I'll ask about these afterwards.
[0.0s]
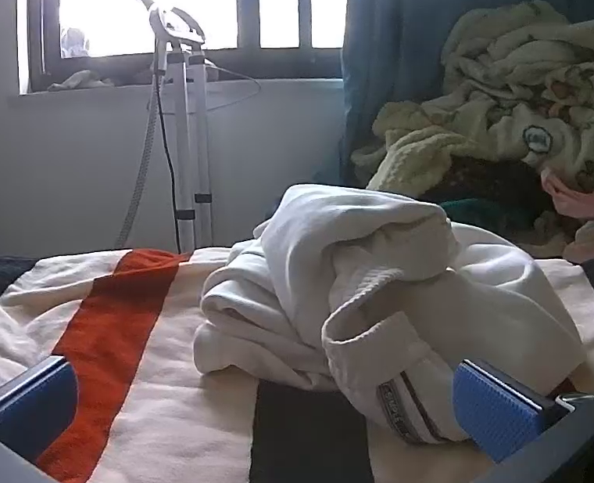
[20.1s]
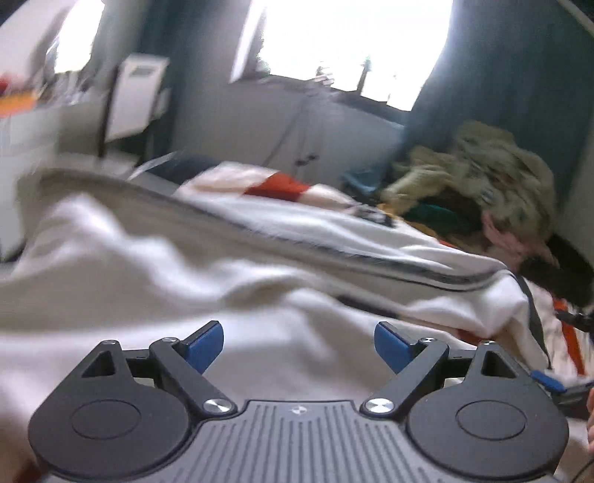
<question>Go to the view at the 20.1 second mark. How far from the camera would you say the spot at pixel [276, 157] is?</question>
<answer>About 157 cm.</answer>
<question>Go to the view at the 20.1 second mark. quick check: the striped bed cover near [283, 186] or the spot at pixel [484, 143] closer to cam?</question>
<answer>The striped bed cover near [283, 186], by the look of it.</answer>
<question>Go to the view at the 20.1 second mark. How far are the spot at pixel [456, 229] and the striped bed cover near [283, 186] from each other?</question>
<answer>I'd say 99 cm.</answer>
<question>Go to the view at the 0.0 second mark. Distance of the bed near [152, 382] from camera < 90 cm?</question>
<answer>yes</answer>
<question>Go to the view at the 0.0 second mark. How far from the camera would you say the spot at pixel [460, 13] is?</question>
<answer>Approximately 167 cm.</answer>
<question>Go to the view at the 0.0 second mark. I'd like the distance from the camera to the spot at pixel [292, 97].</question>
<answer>Estimated at 178 cm.</answer>
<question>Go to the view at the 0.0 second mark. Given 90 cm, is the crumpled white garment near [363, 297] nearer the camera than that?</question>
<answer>yes</answer>
